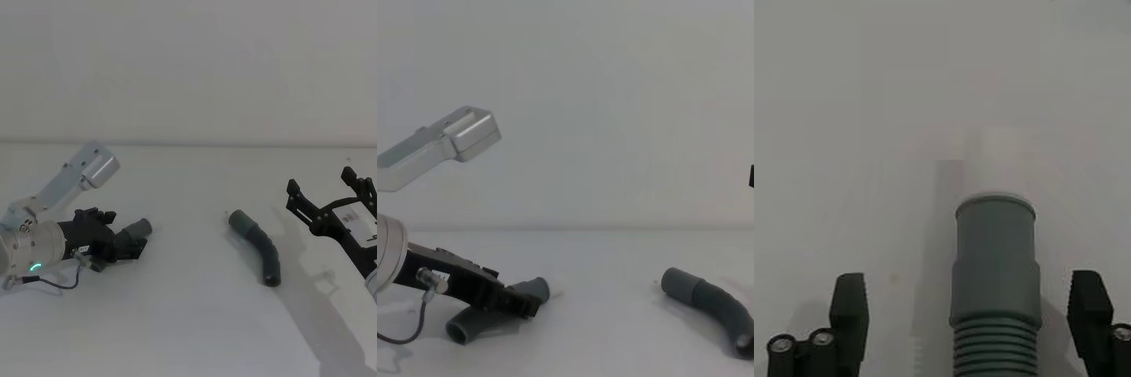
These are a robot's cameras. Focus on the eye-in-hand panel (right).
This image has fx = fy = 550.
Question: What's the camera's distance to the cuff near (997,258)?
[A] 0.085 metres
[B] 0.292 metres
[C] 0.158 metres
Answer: [C]

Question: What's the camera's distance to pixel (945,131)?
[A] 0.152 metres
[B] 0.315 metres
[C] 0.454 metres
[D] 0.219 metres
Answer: [D]

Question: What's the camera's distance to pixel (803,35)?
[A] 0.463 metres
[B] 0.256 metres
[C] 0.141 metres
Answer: [B]

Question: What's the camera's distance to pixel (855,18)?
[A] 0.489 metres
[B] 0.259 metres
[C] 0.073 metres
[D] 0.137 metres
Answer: [B]

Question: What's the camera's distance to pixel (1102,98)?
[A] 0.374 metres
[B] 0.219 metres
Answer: [B]

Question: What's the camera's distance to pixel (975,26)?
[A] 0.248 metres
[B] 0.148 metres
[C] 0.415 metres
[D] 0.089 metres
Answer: [A]

